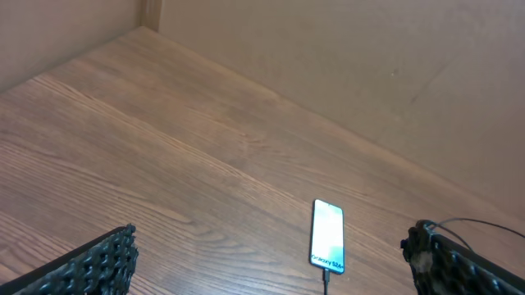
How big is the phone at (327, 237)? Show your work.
Physical span ≈ 15.4 cm
Endpoints: (327, 202), (327, 269)
Span in pixels = 269 − 202 = 67 px
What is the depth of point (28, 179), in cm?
44.1
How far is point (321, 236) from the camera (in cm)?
57.4
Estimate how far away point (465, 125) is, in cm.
78.9
